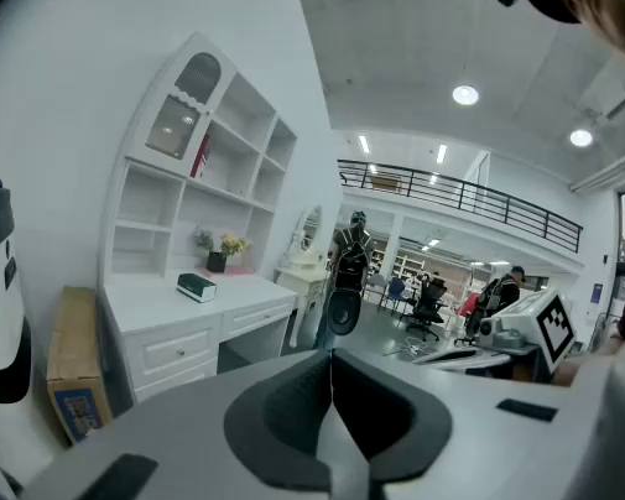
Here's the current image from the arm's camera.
viewer distance to the spot at (432, 135): 3.8 metres
viewer distance to the pack located at (197, 287): 0.7 metres
viewer distance to the spot at (425, 188): 4.2 metres
viewer distance to the spot at (407, 284): 4.2 metres
viewer distance to the spot at (462, 131): 3.4 metres
viewer distance to the spot at (353, 110): 4.3 metres
the spot at (312, 396)/the spot at (389, 240) closer to camera: The spot at (312, 396)
